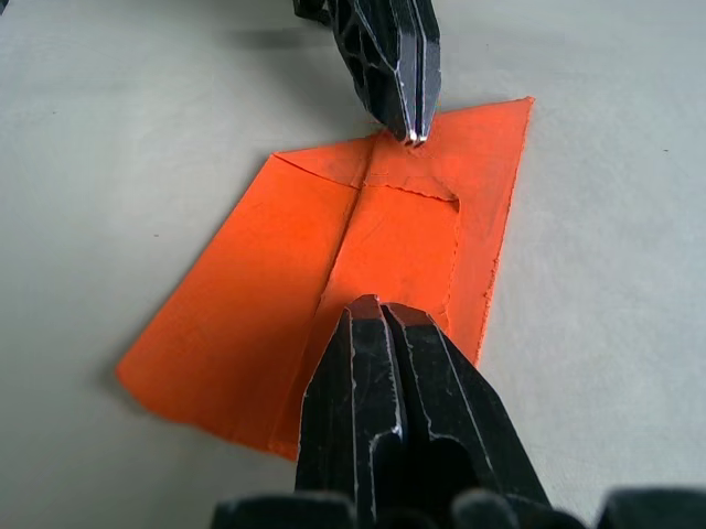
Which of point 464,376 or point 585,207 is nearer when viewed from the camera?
point 464,376

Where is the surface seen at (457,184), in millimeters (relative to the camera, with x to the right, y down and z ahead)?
(32, -24, 133)

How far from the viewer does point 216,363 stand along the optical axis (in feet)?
0.318

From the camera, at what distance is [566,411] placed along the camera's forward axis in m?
0.102

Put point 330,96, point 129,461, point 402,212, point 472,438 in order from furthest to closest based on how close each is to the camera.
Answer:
point 330,96 > point 402,212 > point 129,461 > point 472,438

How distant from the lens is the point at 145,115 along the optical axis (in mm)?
139

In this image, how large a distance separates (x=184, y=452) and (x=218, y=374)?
0.66 inches

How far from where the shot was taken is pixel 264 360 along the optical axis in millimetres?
98

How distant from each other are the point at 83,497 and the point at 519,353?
0.328 ft

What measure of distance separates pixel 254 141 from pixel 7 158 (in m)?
0.070

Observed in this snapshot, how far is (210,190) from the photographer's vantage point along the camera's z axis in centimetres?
12.6

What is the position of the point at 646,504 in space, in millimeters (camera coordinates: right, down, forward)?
(28, 23, 41)

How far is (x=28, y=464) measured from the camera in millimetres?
84

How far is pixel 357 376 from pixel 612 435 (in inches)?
2.90

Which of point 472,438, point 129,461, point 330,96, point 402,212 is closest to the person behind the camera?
point 472,438

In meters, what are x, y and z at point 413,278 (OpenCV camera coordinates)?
(0.016, 0.004, 0.112)

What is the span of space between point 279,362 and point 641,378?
0.091 m

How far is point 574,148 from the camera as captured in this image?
0.154m

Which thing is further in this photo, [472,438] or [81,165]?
[81,165]

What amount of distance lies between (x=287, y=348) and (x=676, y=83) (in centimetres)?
20.7

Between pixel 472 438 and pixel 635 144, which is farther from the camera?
pixel 635 144

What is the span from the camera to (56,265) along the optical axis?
0.351 ft

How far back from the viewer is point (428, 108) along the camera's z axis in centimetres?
12.0
